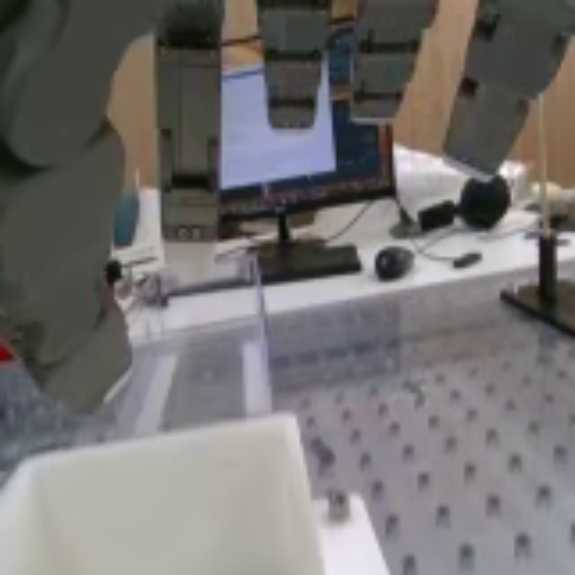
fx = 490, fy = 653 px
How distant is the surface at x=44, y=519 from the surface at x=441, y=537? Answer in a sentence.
The distance from the surface at x=441, y=537 to the surface at x=44, y=519 is 164 millimeters.
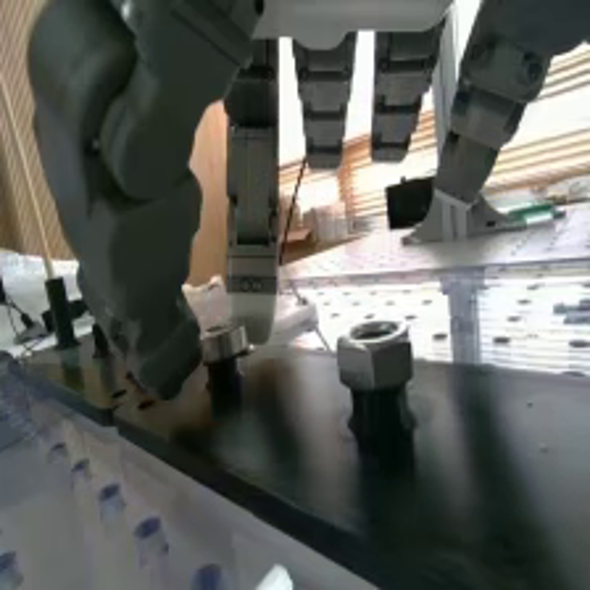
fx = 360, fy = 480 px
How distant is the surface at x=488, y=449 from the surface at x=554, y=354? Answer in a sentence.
The distance from the surface at x=554, y=354 to the surface at x=488, y=449 is 68 millimeters.
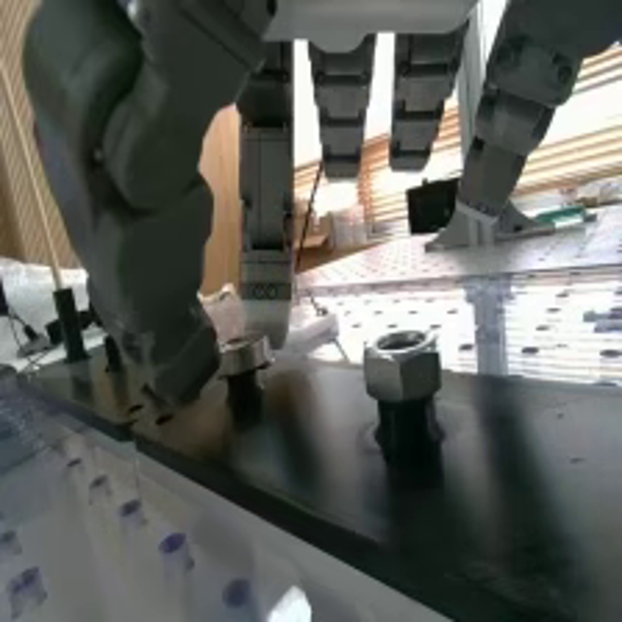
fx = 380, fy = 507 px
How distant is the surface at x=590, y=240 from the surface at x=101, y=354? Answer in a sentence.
The distance from the surface at x=101, y=354 to the surface at x=590, y=240 is 408 millimeters.
